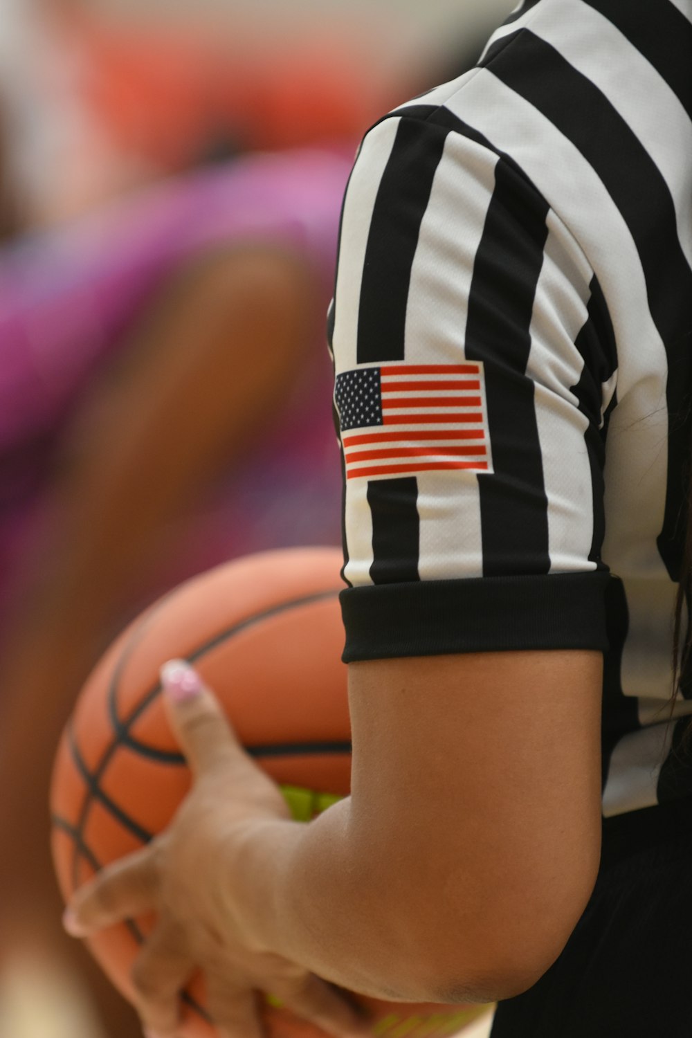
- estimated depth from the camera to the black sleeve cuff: 83 centimeters
